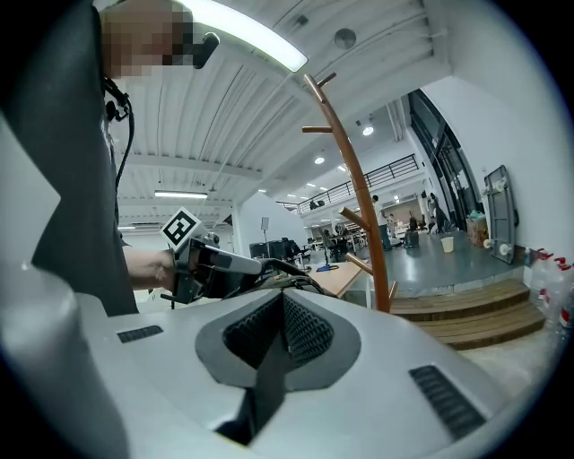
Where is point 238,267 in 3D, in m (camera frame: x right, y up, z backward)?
(-0.077, -0.068, -0.208)

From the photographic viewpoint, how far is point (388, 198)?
6.18m

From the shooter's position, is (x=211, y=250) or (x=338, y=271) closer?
(x=211, y=250)

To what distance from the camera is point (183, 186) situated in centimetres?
278.7

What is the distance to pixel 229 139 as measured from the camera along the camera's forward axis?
1.88 meters

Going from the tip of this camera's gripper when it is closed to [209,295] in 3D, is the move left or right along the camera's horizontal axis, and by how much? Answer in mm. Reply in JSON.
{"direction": "left", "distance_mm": 135}

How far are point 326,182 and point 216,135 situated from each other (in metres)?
5.82

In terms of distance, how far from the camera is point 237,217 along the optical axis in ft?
13.29

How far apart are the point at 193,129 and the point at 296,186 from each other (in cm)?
433.4

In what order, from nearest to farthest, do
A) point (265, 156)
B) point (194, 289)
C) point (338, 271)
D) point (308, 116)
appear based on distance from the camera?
point (194, 289) < point (338, 271) < point (308, 116) < point (265, 156)

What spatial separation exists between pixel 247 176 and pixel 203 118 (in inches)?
59.74

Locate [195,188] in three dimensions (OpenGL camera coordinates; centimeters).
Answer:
(-230.6, 93.7, -302.4)

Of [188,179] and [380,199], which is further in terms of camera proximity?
[380,199]

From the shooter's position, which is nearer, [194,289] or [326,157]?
[194,289]

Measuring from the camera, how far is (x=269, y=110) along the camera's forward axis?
1530 millimetres

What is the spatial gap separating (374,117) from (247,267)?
273.77 inches

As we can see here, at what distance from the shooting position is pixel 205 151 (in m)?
1.96

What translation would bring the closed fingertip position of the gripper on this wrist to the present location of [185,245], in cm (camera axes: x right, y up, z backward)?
(-15.6, 2.1, -8.4)

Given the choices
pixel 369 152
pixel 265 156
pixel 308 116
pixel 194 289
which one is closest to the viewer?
pixel 194 289

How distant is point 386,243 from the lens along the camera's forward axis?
3.57m

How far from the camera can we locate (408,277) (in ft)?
4.96

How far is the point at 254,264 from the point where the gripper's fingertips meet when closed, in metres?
0.12

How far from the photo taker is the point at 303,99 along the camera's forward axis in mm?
1327

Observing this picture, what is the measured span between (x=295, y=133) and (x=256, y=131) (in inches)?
25.82

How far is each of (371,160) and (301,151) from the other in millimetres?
5921

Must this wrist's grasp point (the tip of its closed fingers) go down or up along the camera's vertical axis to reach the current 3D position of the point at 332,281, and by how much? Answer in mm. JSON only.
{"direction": "down", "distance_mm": 436}

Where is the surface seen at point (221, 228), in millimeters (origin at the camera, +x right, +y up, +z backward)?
(-2773, -118, -5594)
